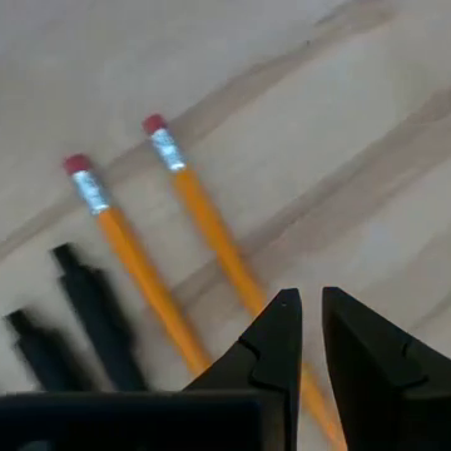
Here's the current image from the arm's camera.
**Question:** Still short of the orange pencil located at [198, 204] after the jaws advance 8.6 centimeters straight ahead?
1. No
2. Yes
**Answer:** 1. No

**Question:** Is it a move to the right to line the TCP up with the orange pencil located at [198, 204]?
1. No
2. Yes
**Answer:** 1. No

